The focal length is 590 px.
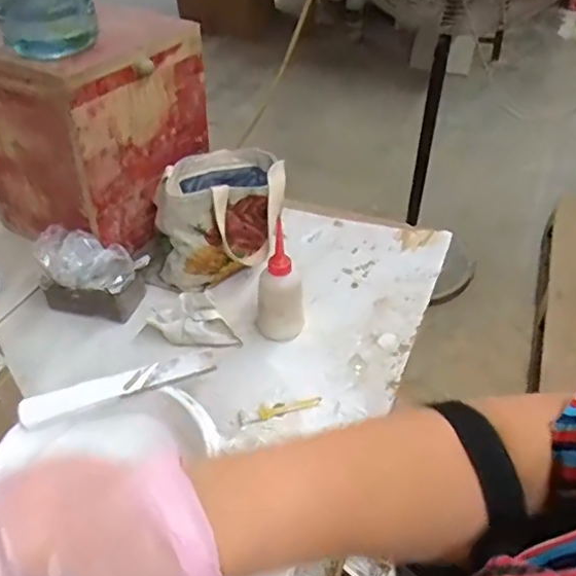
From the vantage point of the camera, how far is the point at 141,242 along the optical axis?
0.910 meters

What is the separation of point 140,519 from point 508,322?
1776mm

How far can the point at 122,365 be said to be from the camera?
0.772 metres

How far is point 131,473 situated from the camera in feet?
0.742

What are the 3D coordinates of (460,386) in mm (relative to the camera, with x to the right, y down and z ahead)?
(533, 304, 1836)

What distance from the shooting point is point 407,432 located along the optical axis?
0.284 metres

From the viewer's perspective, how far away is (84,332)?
81.4 centimetres

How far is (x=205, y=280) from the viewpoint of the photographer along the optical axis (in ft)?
2.784

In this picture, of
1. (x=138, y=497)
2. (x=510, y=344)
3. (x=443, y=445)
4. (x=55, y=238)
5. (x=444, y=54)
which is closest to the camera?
(x=138, y=497)

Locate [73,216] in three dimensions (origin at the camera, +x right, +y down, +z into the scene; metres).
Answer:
(-0.314, -0.105, 0.860)

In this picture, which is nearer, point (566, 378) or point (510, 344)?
point (566, 378)

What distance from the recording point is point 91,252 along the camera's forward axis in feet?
2.655

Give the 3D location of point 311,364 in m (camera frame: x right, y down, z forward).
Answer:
(0.031, 0.102, 0.784)

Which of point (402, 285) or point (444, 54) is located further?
point (444, 54)

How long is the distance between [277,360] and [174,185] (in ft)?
0.899

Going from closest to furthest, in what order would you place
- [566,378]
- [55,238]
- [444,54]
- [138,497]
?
1. [138,497]
2. [55,238]
3. [444,54]
4. [566,378]

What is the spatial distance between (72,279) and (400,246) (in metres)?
0.491

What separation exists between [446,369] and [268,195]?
3.986 ft

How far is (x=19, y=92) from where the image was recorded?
0.737 m

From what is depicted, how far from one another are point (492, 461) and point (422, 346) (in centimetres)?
158.7

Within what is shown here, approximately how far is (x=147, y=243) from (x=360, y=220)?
1.166 ft

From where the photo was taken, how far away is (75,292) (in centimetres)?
80.0

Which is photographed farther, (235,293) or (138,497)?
(235,293)
